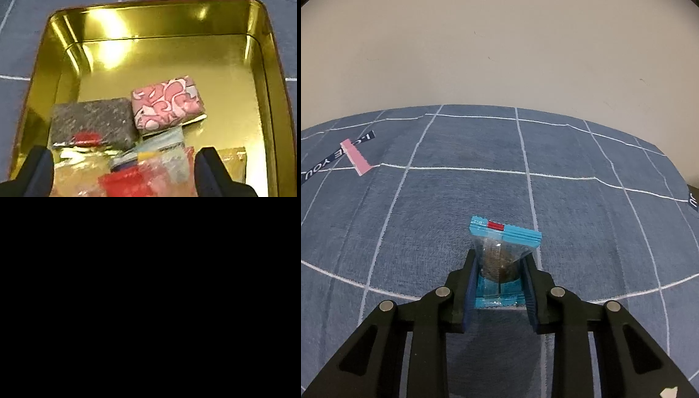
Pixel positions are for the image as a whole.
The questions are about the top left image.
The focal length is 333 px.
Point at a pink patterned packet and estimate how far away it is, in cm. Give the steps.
Pixel: (168, 101)
Edges: (133, 115), (199, 95)
Size in pixels = √((199 - 133)² + (115 - 95)²) = 69 px
Actual size ≈ 5.0 cm
Depth = focal length · actual size / size in pixels = 333 · 5.0 / 69 = 24.1 cm
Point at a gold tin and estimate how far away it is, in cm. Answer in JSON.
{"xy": [277, 80], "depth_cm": 21.1}
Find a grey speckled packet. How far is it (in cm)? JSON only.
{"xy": [90, 120], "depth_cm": 23.5}
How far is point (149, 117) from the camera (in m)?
0.231
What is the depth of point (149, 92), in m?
0.240
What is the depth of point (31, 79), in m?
0.239
